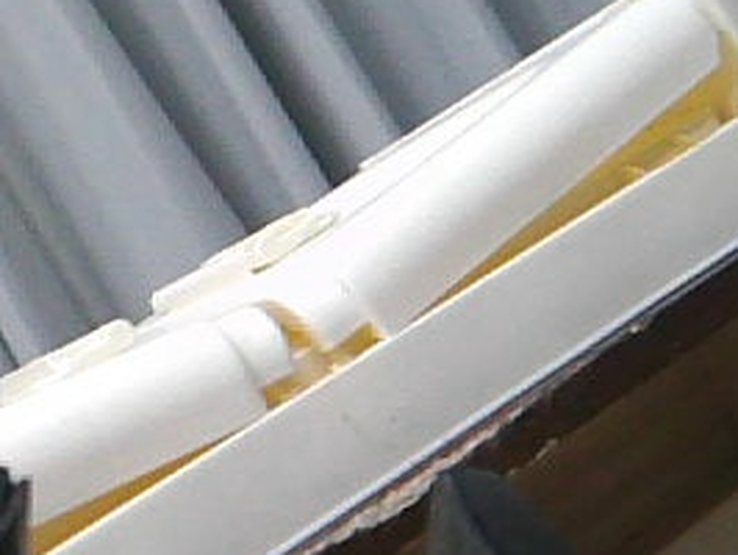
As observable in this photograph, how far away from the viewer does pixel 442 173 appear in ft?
1.122

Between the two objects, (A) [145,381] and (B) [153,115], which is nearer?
(A) [145,381]

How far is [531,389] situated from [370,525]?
5.3cm

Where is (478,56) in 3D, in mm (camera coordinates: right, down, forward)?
(80, -161, 1001)

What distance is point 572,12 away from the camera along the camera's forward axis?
1048 mm

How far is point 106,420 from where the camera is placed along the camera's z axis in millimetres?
299

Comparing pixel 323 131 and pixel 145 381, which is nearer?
pixel 145 381

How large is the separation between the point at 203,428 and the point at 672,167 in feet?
0.454

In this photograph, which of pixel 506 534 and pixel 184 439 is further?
pixel 184 439

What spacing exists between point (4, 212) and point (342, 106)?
0.249 meters

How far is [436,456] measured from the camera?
1.044 ft

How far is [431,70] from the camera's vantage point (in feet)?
3.299

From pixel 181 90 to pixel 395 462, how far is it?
61.9cm

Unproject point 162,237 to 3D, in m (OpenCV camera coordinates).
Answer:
(-0.129, -0.025, 0.847)

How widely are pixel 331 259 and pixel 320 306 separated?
0.014 meters

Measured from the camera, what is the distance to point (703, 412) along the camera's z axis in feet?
1.478

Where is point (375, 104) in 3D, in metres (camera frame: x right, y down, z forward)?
(0.005, -0.121, 0.957)

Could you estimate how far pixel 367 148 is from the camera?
37.23 inches

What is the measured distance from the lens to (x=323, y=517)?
1.017 feet

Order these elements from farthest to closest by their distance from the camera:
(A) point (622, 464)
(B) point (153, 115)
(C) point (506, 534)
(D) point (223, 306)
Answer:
(B) point (153, 115) > (A) point (622, 464) > (D) point (223, 306) > (C) point (506, 534)

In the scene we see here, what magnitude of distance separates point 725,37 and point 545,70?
0.048 m

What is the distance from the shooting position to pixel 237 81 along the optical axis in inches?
35.44

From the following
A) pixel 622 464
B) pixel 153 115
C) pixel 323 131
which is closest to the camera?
pixel 622 464
